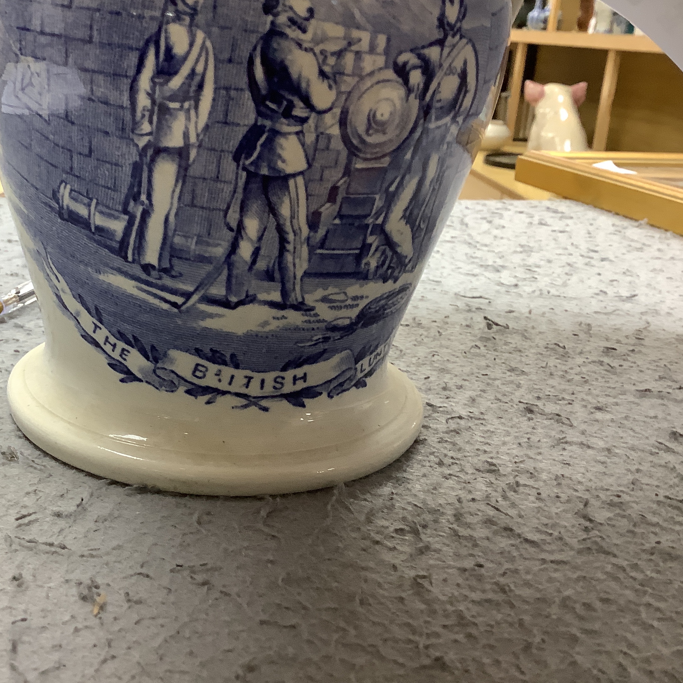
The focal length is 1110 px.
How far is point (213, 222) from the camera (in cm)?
78.4
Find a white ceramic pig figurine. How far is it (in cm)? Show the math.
Position in the image: (556, 116)
Edge pixels: (550, 83), (562, 151)
Size in the image = sqrt((562 - 550)^2 + (151 - 83)^2) = 69 px
True size ≈ 13.0 cm
Depth = focal length * true size / size in the image = 1110 * 13.0 / 69 = 209.1 cm
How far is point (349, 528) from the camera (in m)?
0.808
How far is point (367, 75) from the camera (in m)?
0.766
